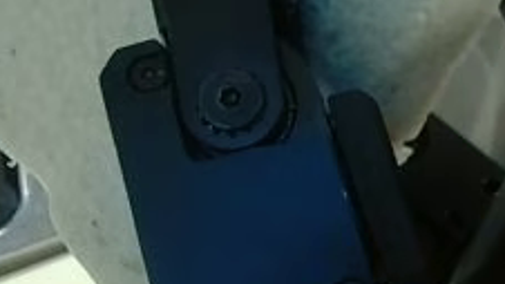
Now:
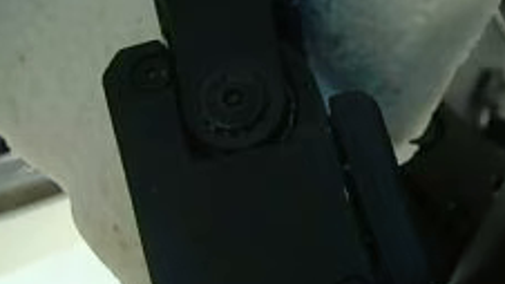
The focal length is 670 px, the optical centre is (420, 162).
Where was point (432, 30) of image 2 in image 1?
moved
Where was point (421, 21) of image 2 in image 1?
moved
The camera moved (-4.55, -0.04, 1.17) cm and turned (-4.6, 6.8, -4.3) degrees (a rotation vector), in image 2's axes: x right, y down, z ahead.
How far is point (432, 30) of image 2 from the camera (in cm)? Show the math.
Match in image 1: it moved, so can't triangulate
Depth by eye ~ 9.4 cm
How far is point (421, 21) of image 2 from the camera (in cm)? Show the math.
Match in image 1: it moved, so can't triangulate
Depth by eye ~ 9.4 cm
